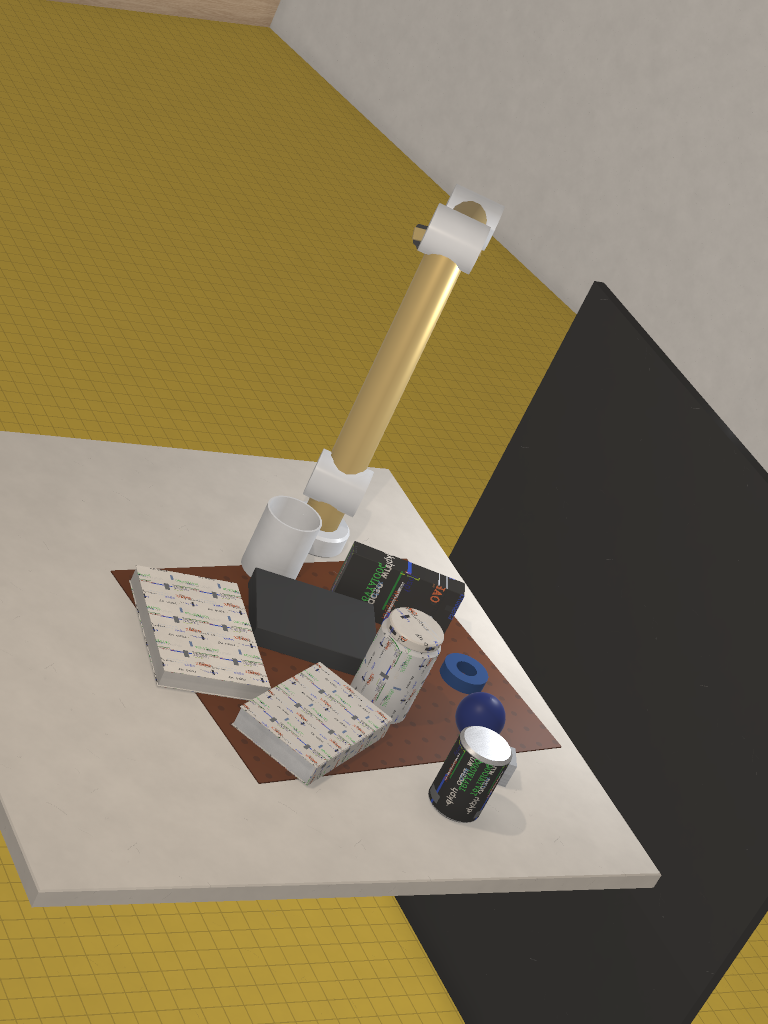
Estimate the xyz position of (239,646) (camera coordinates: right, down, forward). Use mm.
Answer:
(-192, 179, 2973)

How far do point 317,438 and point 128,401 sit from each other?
46.5 cm

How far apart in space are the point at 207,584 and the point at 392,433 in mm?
2238

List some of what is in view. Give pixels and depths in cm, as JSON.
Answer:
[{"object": "jar", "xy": [399, 661], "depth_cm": 294.9}, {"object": "box", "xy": [397, 585], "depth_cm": 317.4}]

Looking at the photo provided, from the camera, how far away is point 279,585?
3128mm

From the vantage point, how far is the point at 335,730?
2.90m

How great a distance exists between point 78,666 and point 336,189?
12.013ft

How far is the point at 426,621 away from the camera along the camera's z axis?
2.99 metres

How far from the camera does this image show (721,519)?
128.38 inches

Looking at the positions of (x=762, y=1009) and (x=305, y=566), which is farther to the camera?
(x=762, y=1009)

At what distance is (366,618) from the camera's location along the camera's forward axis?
10.335ft

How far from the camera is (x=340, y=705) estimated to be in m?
2.95

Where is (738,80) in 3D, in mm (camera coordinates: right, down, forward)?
(928, -1129, 5845)

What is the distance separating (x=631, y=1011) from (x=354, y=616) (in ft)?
2.49

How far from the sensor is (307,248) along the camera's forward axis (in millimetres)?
5918

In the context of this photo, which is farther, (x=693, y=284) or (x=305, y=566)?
(x=693, y=284)

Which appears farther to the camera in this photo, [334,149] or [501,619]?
[334,149]

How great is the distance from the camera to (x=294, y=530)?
10.240 ft
